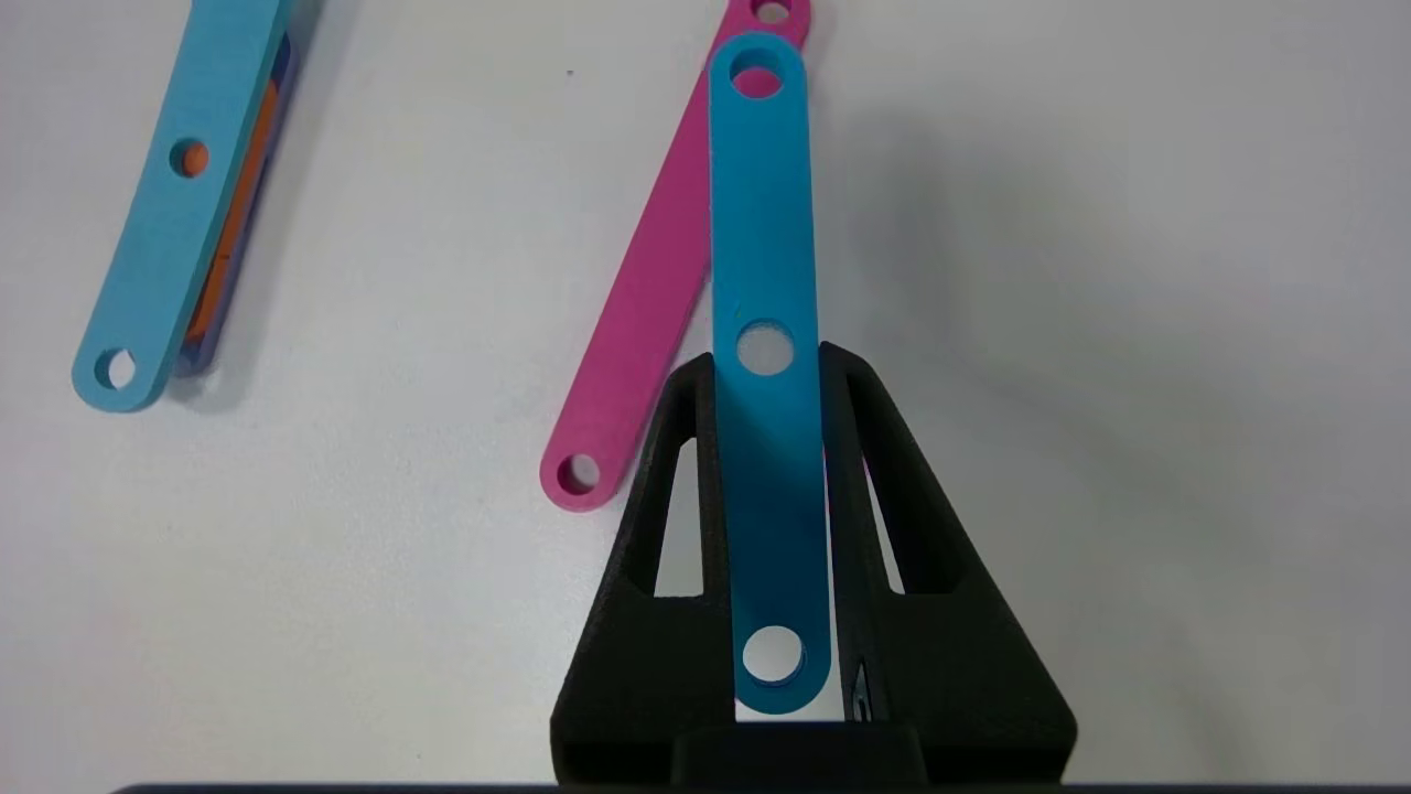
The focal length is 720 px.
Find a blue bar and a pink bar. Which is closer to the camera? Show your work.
Blue bar: pixel (764, 222), depth ≈ 12.5 cm
Pink bar: pixel (650, 309), depth ≈ 15.8 cm
Compare the depths: 12.5 < 15.8
Closer: blue bar
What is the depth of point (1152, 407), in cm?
15.6
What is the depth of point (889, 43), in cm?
16.3
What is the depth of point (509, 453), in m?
0.164
